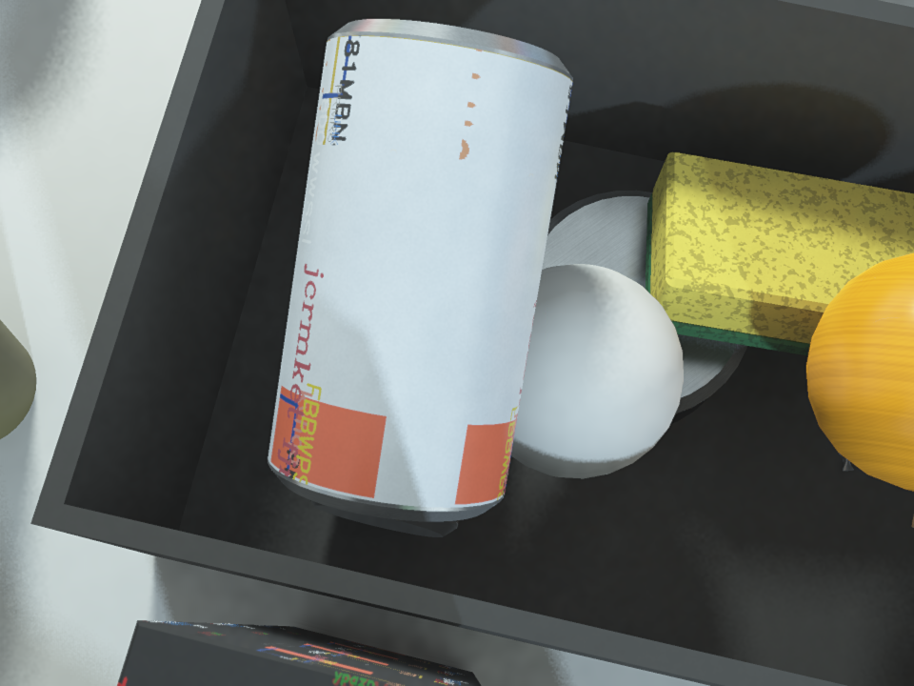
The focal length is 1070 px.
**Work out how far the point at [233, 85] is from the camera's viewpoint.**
34.0cm

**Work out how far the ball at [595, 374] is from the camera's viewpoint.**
30.3cm

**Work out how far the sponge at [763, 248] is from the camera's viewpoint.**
34.5cm

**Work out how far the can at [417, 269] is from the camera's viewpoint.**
26.0cm

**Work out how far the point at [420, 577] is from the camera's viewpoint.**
38.6cm

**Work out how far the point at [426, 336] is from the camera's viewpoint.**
26.2cm

